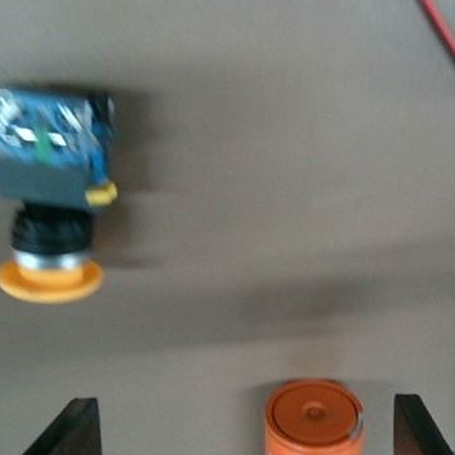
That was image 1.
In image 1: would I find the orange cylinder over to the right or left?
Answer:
right
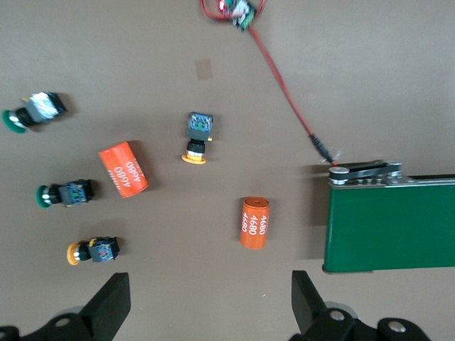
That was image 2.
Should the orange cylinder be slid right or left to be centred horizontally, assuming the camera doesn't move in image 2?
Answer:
right
